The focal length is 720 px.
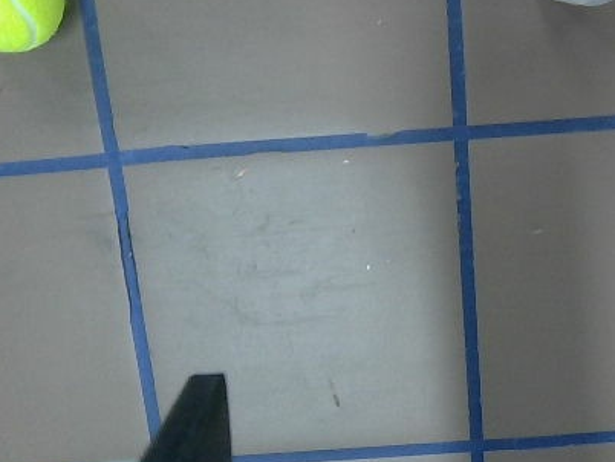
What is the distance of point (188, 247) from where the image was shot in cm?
52.0

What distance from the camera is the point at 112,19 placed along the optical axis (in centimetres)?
48.6

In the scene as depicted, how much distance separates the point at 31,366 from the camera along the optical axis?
55.7cm

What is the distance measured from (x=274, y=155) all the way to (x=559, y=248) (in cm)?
21.0

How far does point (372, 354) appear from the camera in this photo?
525 mm

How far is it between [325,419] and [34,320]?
0.224 meters

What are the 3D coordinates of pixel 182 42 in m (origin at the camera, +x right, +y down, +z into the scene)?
(-0.082, -0.126, 0.485)

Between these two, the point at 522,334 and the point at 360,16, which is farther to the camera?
the point at 522,334

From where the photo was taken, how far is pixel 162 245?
0.522m

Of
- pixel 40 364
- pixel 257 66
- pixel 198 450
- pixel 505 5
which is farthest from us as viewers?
pixel 40 364

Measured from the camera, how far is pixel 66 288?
53.8cm

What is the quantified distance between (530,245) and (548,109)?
9.6 centimetres

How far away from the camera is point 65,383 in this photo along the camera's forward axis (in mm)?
558

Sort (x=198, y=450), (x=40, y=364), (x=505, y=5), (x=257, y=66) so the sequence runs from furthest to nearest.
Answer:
(x=40, y=364)
(x=257, y=66)
(x=505, y=5)
(x=198, y=450)

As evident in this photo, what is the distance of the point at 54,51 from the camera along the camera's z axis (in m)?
0.496

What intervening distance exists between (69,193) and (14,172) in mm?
40

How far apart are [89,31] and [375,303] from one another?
26.8cm

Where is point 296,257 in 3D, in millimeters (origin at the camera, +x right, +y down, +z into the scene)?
(-8, 19, 513)

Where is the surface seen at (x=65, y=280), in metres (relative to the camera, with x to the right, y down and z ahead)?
(-0.172, 0.035, 0.537)

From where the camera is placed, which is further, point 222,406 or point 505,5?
point 505,5

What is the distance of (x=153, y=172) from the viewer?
509 millimetres

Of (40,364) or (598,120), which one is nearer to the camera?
(598,120)

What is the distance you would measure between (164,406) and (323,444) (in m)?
0.122
